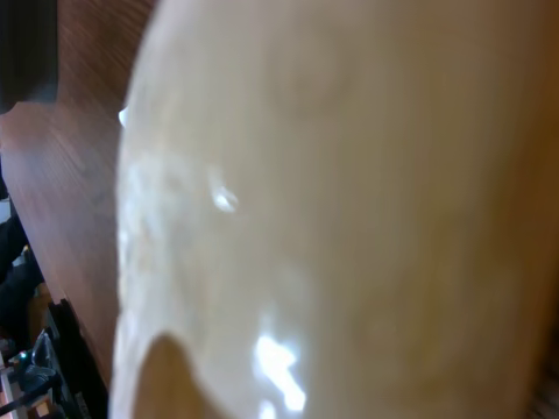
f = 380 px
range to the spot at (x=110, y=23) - 24.8 cm
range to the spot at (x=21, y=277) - 178.6 cm
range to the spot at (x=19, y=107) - 51.1 cm
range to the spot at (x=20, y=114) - 51.2 cm
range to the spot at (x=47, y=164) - 43.3 cm
